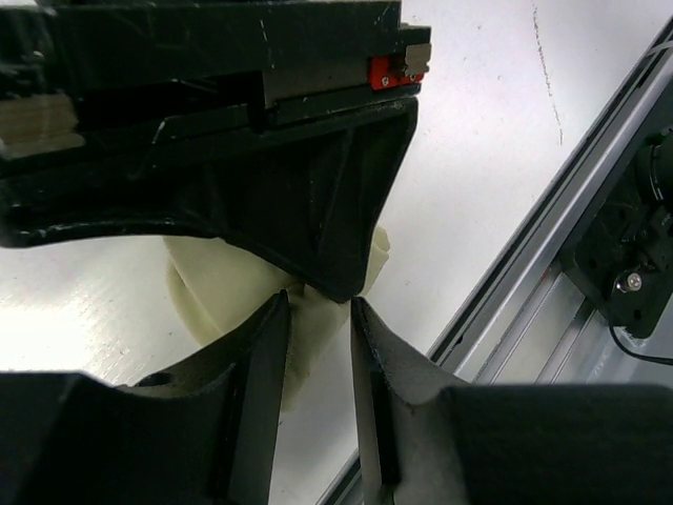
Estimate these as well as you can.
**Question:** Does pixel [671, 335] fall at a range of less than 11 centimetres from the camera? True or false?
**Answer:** False

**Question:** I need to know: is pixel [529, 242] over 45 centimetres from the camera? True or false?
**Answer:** False

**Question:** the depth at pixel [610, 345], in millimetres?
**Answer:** 224 millimetres

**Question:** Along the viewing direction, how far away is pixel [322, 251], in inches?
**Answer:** 5.1 inches

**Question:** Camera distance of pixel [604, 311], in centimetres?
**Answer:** 22.4 centimetres

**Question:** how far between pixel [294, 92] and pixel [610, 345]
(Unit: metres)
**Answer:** 0.228 metres

